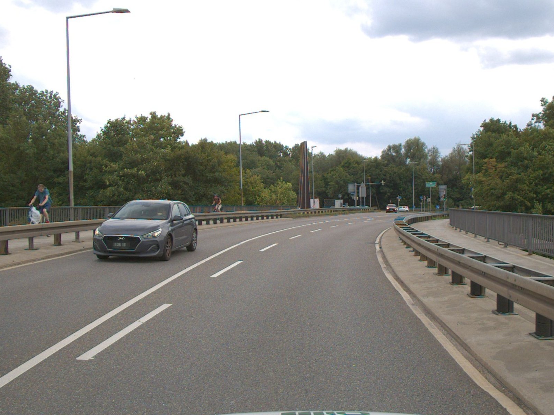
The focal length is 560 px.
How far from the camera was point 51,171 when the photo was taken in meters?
54.6

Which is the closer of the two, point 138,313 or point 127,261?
point 138,313

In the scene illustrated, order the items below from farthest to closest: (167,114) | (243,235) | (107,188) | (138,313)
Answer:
(167,114) > (107,188) > (243,235) > (138,313)

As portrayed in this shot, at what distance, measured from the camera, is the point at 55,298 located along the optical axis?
8.47 meters

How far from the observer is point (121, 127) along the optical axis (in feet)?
159

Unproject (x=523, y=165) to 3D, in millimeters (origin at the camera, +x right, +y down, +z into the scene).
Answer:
(26329, -4243, 58968)

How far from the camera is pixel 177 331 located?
6.49 m

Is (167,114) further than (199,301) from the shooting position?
Yes

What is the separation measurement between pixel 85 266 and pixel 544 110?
251 feet

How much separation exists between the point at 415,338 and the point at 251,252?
32.3ft

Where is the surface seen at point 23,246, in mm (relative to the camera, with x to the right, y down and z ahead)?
(-6736, 990, 15097)

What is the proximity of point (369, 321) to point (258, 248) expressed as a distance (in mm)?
10127

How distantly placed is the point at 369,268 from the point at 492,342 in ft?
23.6

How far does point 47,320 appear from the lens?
6.97m

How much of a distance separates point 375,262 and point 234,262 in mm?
3574

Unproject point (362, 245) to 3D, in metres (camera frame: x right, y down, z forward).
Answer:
(3.08, 1.30, 20.07)

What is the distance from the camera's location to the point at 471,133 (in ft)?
234

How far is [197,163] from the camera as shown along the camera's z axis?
47387 mm

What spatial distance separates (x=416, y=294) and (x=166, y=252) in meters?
7.17

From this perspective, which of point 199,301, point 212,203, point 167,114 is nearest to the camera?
point 199,301

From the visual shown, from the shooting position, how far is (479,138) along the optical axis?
2797 inches

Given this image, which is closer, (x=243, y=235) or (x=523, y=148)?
(x=243, y=235)

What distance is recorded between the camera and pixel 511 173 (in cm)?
5494
